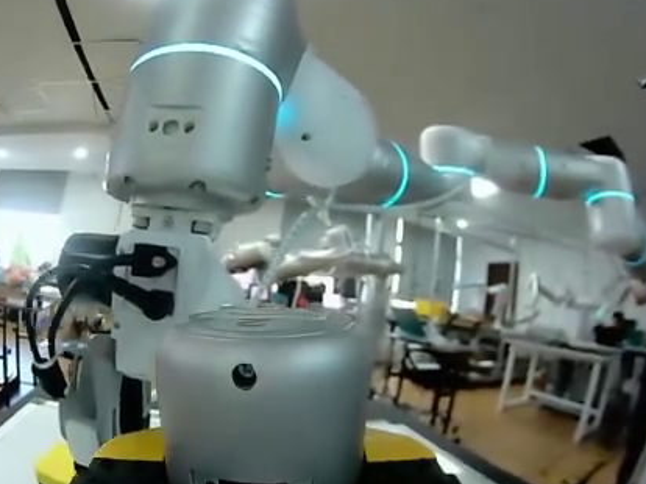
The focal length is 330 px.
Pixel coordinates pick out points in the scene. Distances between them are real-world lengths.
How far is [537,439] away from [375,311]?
194.2 cm

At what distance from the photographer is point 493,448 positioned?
191.4 centimetres

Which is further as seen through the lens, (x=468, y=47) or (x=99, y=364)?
(x=468, y=47)

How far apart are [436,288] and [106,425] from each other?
5.436 meters

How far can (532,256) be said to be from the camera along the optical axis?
5.287 metres

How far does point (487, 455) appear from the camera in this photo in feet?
5.977

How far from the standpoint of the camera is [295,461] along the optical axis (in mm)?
59

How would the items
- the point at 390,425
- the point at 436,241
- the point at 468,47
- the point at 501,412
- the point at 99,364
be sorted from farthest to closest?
the point at 436,241 → the point at 501,412 → the point at 468,47 → the point at 390,425 → the point at 99,364

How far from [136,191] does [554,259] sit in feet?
21.120

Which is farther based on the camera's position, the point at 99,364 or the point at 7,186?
the point at 7,186

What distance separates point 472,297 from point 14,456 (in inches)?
241.02

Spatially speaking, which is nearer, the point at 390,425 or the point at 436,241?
the point at 390,425

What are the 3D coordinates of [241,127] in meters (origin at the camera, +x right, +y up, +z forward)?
(-0.039, 0.058, 0.155)

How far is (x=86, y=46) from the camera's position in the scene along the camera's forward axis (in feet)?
5.646

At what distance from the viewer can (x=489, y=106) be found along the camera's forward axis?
2.442 metres

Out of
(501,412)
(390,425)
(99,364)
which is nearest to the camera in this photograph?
(99,364)

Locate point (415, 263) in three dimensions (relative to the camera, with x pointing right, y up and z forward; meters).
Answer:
(1.524, -0.312, 5.271)

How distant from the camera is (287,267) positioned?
4.914 ft

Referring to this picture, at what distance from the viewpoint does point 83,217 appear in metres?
3.841

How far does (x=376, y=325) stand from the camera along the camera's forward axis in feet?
7.214

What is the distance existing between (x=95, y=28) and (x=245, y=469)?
8.825ft

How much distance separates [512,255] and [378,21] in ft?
17.039

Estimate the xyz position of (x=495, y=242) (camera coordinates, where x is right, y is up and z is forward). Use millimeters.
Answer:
(3095, 80, 5362)
